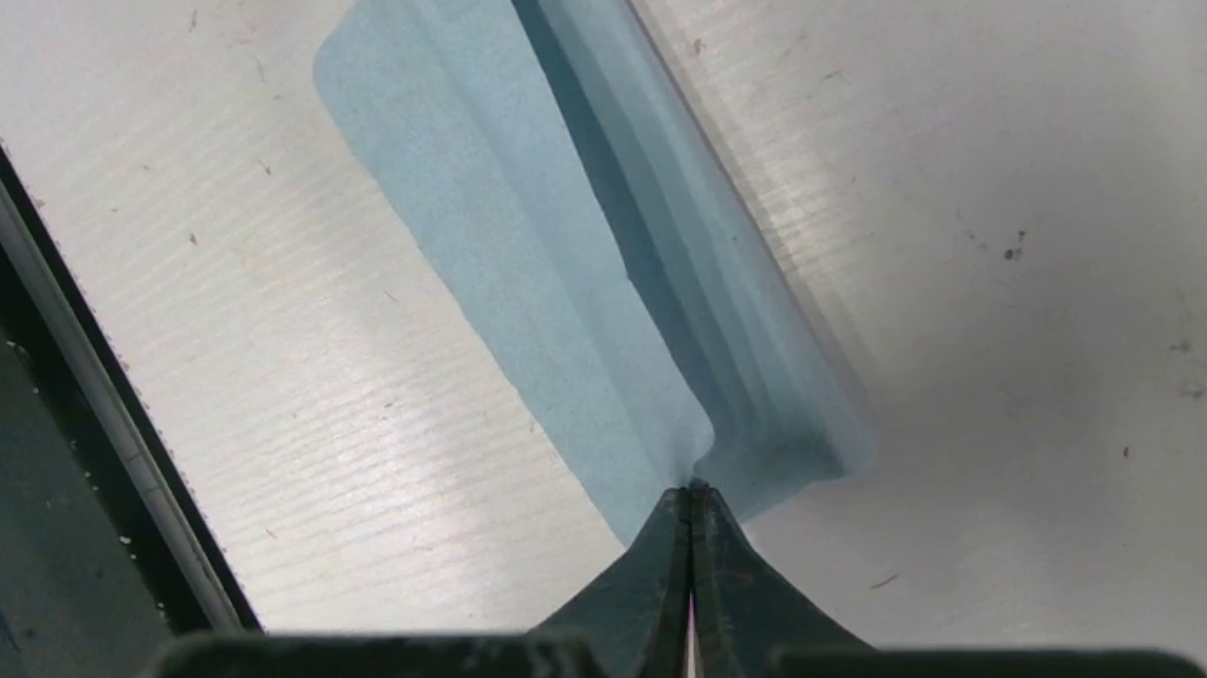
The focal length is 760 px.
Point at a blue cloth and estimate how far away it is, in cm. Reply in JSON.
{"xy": [503, 100], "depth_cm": 15.6}
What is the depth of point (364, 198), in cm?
17.0
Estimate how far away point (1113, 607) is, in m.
0.15
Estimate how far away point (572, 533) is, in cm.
17.9
